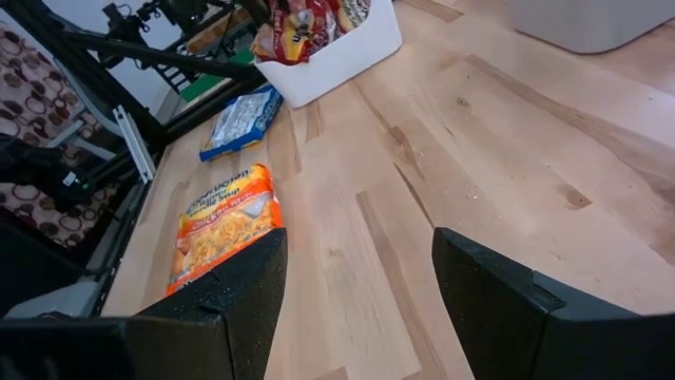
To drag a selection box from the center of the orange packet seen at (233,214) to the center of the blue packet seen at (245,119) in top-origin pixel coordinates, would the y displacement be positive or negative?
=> negative
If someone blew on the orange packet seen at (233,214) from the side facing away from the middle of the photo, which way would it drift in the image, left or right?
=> right
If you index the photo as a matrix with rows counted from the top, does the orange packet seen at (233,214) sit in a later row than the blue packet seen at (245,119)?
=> yes
